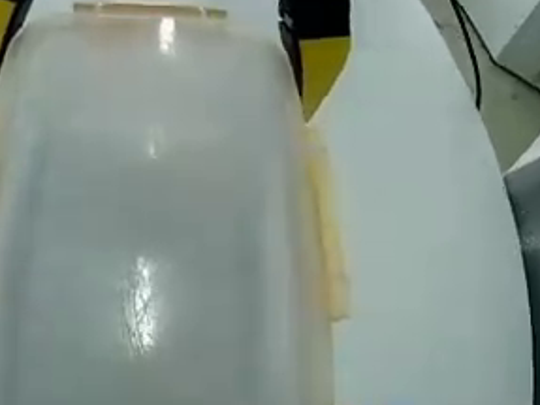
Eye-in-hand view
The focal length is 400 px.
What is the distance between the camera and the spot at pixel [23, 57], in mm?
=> 119 mm.
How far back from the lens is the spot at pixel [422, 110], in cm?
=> 28.1 cm.
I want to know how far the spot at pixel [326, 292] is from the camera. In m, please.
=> 0.123 m.
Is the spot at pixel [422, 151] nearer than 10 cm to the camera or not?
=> No.
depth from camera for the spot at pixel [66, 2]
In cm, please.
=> 22.8 cm.
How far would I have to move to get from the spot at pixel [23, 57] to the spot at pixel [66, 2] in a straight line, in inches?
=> 5.8 in.
